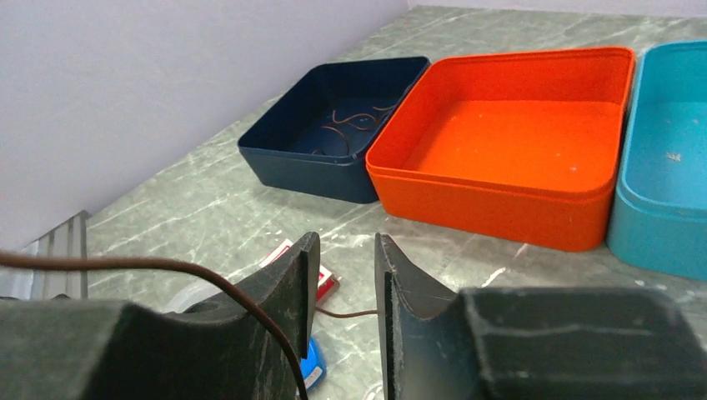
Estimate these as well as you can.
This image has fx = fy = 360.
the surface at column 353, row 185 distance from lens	35 cm
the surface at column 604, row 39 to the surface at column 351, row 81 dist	31 cm
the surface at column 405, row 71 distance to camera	44 cm
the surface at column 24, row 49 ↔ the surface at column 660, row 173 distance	70 cm
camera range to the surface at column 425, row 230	31 cm
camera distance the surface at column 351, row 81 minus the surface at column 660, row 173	22 cm
